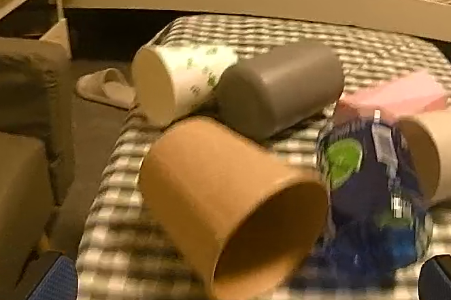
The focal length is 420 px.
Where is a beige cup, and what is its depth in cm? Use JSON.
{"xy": [241, 214], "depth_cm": 18.9}
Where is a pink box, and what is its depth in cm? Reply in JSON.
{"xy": [411, 94], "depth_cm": 34.1}
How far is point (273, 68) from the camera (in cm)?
34.0
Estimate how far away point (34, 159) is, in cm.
64.7
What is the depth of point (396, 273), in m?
0.26
